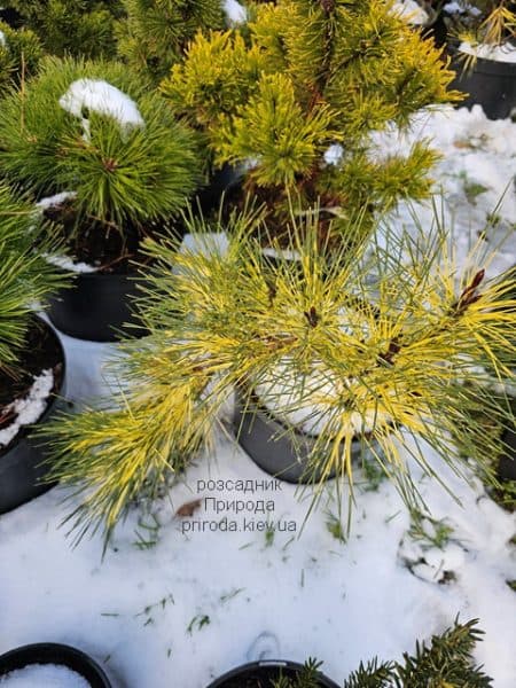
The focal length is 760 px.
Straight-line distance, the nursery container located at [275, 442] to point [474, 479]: 368 millimetres.
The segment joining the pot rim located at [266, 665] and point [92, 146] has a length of 753 millimetres.
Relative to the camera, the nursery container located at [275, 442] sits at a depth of 1183 millimetres.
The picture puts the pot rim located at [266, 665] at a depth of 991 millimetres.
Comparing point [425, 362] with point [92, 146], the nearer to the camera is point [425, 362].
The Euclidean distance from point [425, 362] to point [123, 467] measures 408 millimetres.
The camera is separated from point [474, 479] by 1297 millimetres.
